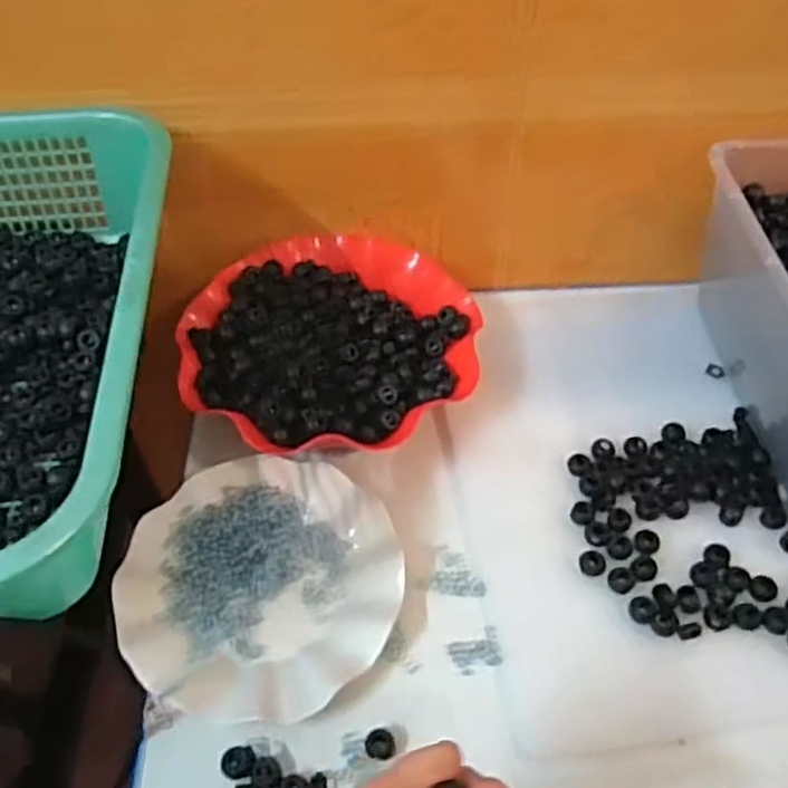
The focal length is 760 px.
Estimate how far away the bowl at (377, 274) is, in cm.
60.4
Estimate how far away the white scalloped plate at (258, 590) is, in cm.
50.3
